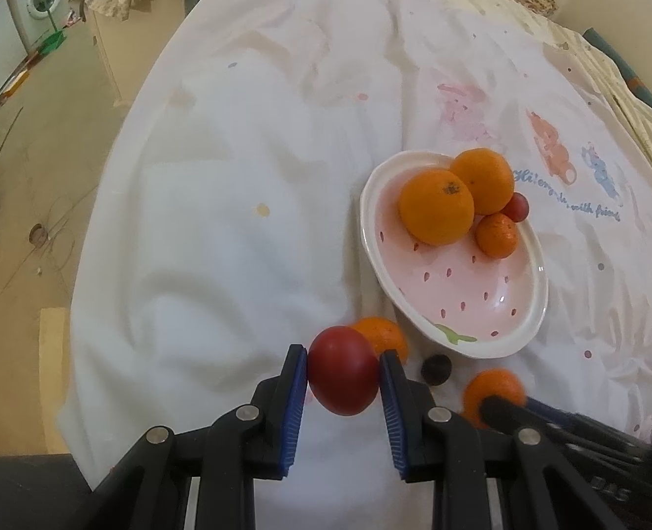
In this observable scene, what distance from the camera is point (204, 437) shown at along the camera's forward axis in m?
0.069

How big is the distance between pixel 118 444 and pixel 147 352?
68 millimetres

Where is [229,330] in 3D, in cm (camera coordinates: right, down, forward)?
(-5.8, 3.8, 17.2)

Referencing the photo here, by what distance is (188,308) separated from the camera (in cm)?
17.1

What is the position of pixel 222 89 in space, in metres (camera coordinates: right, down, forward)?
(-0.096, -0.162, 0.235)

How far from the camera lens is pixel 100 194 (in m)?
0.213

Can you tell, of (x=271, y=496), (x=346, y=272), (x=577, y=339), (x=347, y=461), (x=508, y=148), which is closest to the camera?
(x=271, y=496)

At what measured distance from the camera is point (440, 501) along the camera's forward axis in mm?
45

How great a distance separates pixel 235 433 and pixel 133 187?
22.4 cm

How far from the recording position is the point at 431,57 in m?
0.357

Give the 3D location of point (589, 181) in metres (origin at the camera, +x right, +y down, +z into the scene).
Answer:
(0.423, -0.145, 0.338)

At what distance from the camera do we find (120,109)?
0.699 m

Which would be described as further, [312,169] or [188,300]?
[312,169]

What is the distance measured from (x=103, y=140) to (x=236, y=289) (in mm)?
1015

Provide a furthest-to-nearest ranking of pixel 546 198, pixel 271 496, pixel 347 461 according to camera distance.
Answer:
pixel 546 198, pixel 347 461, pixel 271 496

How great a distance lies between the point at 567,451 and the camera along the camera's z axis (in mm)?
80

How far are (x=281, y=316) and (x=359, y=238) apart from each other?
8.1 centimetres

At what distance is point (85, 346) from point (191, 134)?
18.5 centimetres

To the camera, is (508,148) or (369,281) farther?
(508,148)

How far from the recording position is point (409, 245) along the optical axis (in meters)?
0.244

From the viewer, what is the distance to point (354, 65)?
0.298 m

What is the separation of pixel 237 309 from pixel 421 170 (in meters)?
0.199

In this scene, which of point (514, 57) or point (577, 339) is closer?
point (577, 339)
